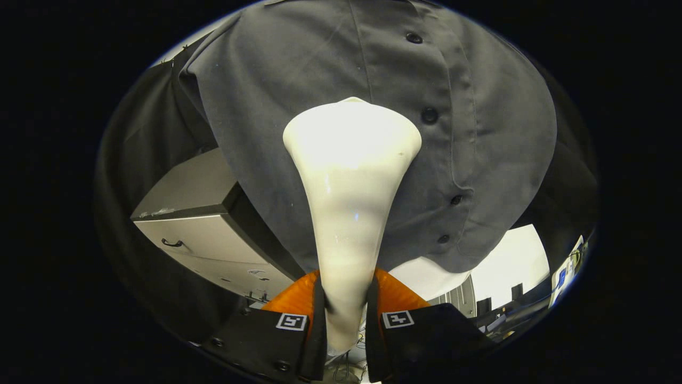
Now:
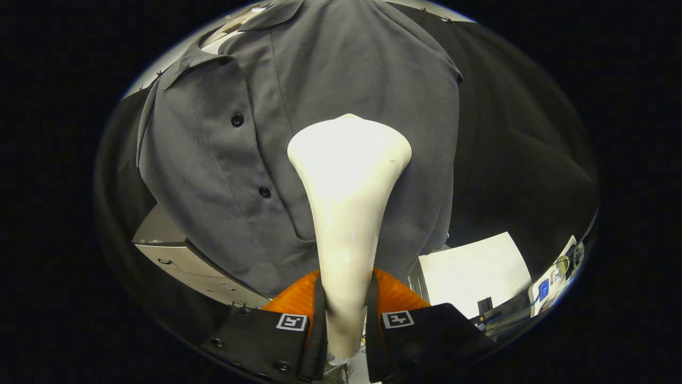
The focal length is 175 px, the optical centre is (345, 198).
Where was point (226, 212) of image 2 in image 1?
hidden
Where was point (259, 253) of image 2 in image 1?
hidden
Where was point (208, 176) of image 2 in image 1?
[347, 77]
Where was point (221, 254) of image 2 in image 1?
[297, 224]
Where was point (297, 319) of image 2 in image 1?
on the gripper
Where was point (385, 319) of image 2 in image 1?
on the gripper
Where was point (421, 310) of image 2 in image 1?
on the gripper
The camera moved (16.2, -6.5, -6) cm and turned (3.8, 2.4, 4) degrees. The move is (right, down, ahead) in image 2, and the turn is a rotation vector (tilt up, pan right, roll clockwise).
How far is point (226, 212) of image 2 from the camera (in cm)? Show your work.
In image 1: hidden, so can't triangulate
Depth ≈ 19.9 cm
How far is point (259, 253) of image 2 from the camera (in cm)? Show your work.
In image 1: hidden, so can't triangulate
Depth ≈ 24.7 cm
